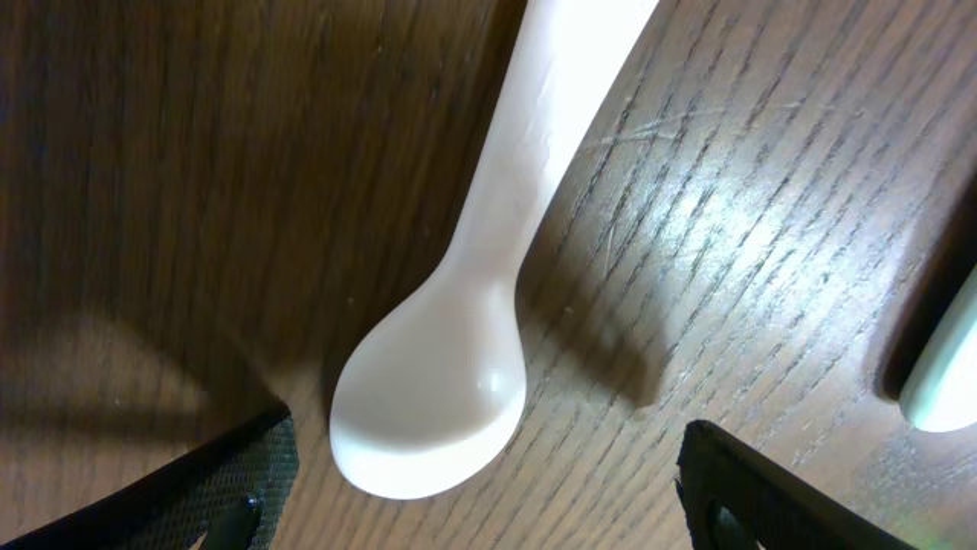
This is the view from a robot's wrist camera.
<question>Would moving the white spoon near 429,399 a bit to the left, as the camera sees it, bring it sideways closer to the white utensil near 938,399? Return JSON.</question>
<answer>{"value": "no"}</answer>
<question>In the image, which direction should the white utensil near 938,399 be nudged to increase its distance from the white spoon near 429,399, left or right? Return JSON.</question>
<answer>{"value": "right"}</answer>
